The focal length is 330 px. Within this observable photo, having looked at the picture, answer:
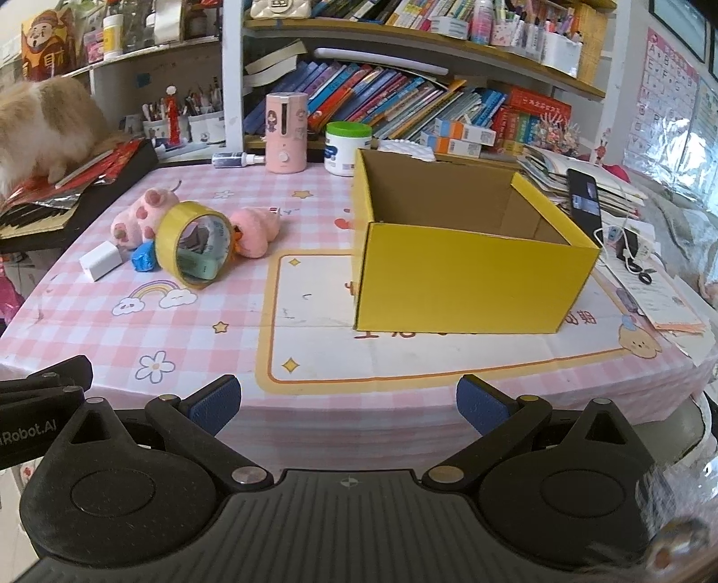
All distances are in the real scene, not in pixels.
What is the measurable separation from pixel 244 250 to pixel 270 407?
20.7cm

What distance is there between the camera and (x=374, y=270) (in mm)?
280

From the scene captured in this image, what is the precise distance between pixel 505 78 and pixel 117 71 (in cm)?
113.3

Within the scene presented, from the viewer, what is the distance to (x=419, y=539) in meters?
0.040

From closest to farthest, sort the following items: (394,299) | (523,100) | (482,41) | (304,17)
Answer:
(394,299) → (304,17) → (482,41) → (523,100)

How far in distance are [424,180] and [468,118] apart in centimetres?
45.8

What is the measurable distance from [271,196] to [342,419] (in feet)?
1.372

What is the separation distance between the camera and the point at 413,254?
0.881 feet

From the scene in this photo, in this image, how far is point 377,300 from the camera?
30.3 centimetres

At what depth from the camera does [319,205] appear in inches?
21.07

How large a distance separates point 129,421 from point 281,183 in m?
0.588

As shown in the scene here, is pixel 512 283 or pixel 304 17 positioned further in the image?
pixel 304 17

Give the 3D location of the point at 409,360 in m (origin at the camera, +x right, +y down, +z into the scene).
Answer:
(0.059, 0.058, 0.305)

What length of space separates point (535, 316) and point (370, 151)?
289 millimetres

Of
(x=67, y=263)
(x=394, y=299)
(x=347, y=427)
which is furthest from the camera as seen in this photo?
(x=67, y=263)

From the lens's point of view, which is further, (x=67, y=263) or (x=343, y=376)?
(x=67, y=263)

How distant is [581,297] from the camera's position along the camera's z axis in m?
0.404

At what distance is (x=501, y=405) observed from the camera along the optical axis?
0.309ft

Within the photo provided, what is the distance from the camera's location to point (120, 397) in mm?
249

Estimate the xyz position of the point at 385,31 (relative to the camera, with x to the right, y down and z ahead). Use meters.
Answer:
(0.082, -0.560, 0.537)

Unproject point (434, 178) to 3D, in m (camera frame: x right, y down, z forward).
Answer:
(0.124, -0.168, 0.438)

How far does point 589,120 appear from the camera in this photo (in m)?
0.660

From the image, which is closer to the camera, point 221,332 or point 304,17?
point 221,332
